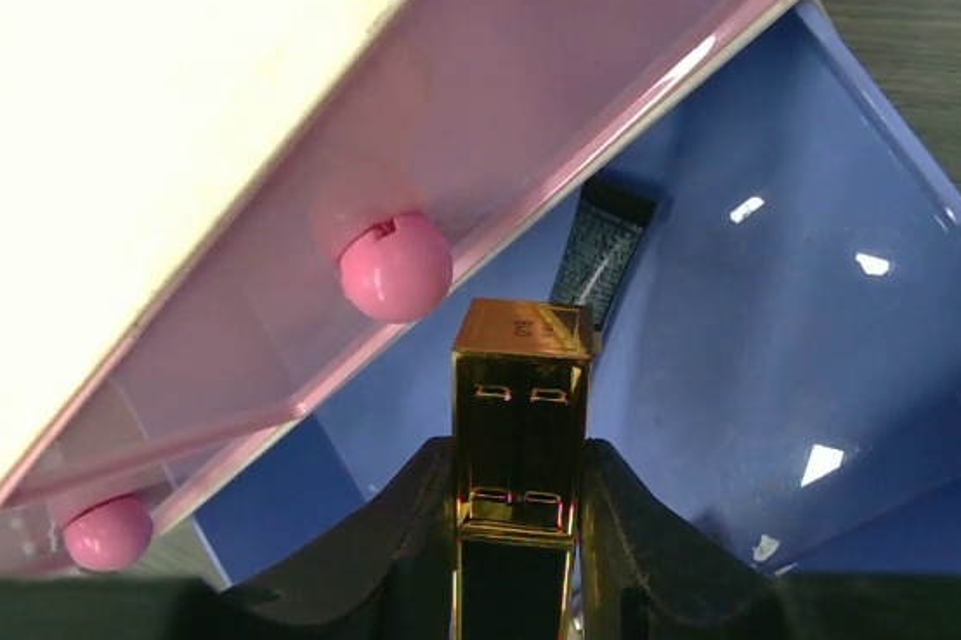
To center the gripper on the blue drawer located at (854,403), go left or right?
The blue drawer located at (854,403)? right.
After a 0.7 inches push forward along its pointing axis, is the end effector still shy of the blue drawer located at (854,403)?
Yes.
